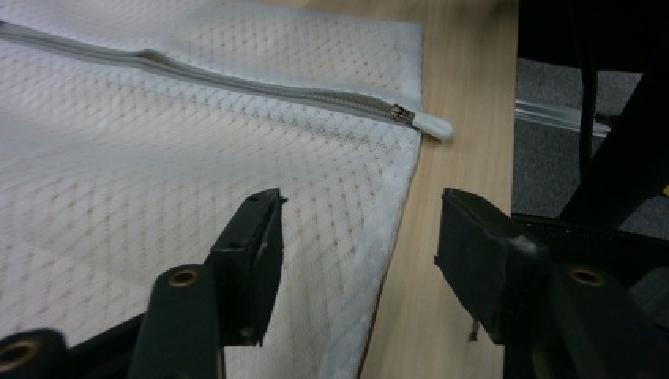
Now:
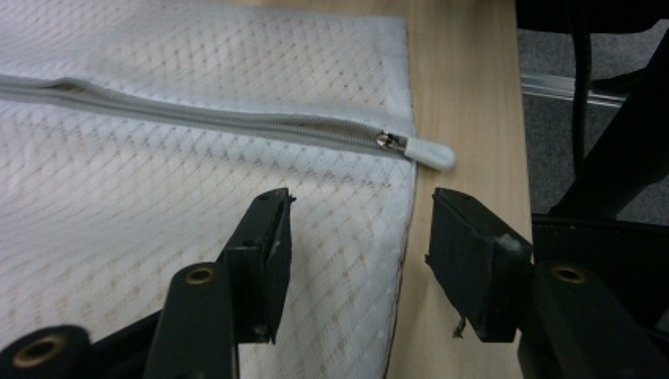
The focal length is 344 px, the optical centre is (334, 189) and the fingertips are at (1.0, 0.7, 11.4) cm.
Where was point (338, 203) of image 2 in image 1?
[356, 156]
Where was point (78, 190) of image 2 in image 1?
[150, 133]
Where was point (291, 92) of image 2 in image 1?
[324, 75]
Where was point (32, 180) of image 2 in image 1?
[116, 124]
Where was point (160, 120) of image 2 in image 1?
[218, 87]
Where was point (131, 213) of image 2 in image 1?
[190, 153]
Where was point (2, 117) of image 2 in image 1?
[97, 76]
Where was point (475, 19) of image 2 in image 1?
[482, 31]
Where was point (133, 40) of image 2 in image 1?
[200, 26]
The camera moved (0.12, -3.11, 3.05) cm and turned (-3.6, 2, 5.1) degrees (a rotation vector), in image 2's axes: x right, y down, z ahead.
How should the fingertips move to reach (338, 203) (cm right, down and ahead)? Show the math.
In image 1: (356, 156)
Lens distortion: small
Corrected for the turn = (356, 156) rotated by (3.6, -2, -5.1) degrees = (340, 133)
Parallax in y = 133 − 203 = -70 px
Pixels from centre = 133 − 189 = -56 px
Depth = (focal length × move down − pixels from centre × move ahead) / parallax = (344 × (-3.11) − (-56) × 3.05) / (-70) = (-1069.84 − (-170.8)) / (-70) = -899.04 / (-70) = 12.8 cm
Right of the camera = (x − centre x) × depth / focal length = (338 − 334) × 12.8 / 344 = 0.1 cm
Down from the camera = (y − centre y) × depth / focal length = (203 − 189) × 12.8 / 344 = 0.5 cm
Offset = (right, down, depth) − fingertips = (0.1, 0.5, 12.8) − (1.0, 0.7, 11.4) = (-0.9, -0.2, 1.4) cm
Between the fingers? maybe
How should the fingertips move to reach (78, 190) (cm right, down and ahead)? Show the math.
In image 1: (150, 133)
Lens distortion: small
Corrected for the turn = (150, 133) rotated by (3.6, -2, -5.1) degrees = (127, 127)
Parallax in y = 127 − 190 = -63 px
Pixels from centre = 127 − 189 = -62 px
Depth = (focal length × move down − pixels from centre × move ahead) / parallax = (344 × (-3.11) − (-62) × 3.05) / (-63) = (-1069.84 − (-189.1)) / (-63) = -880.74 / (-63) = 14.0 cm
Right of the camera ≈ -10.6 cm
Down from the camera ≈ 0.0 cm
Offset = (right, down, depth) − fingertips = (-10.6, 0.0, 14.0) − (1.0, 0.7, 11.4) = (-11.6, -0.7, 2.6) cm
Between the fingers? no
